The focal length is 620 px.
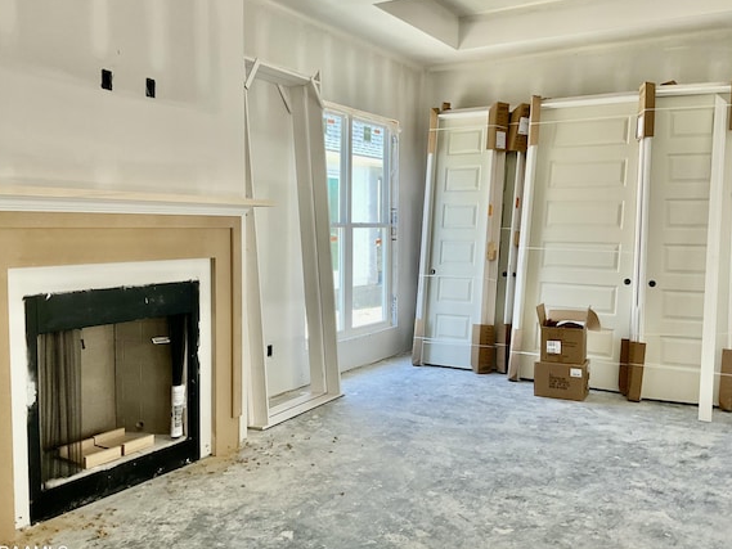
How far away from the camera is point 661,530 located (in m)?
2.74

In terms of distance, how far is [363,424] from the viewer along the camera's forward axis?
4125 mm

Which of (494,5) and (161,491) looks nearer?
(161,491)

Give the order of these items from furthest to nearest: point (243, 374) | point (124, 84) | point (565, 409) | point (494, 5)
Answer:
point (494, 5)
point (565, 409)
point (243, 374)
point (124, 84)

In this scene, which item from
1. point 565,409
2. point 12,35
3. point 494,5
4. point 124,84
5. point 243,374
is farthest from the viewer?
point 494,5

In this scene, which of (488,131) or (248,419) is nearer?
(248,419)

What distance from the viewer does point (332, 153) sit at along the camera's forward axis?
5.37 metres

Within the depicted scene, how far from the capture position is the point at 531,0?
5.40 meters

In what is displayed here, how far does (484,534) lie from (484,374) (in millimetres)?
3049

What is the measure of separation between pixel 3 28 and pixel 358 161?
139 inches

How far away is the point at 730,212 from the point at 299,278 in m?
3.29

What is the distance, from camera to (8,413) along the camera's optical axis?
252 centimetres

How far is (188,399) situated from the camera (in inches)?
135

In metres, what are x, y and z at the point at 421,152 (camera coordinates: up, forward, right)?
(1.29, 6.59, 0.58)

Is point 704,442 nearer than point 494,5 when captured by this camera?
Yes

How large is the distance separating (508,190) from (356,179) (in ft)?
4.60

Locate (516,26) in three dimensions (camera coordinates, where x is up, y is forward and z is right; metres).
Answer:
(2.22, 5.61, 1.34)

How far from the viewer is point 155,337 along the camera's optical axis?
3.41 meters

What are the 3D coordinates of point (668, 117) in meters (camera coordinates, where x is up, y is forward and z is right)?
(1.24, 4.97, 2.38)

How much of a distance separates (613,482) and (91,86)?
3.21 meters

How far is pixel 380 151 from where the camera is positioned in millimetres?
6009

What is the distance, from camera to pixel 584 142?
5.32 meters

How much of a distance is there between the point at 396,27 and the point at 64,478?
419cm
